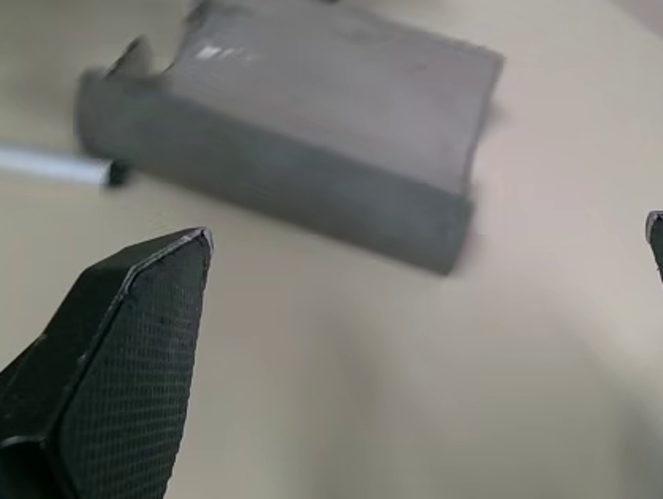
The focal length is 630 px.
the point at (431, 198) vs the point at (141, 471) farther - The point at (431, 198)
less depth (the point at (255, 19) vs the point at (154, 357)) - The point at (154, 357)
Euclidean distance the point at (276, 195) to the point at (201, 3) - 12.2 cm
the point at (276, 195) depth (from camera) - 23.3 cm
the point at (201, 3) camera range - 29.4 cm
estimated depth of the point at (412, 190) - 22.2 cm
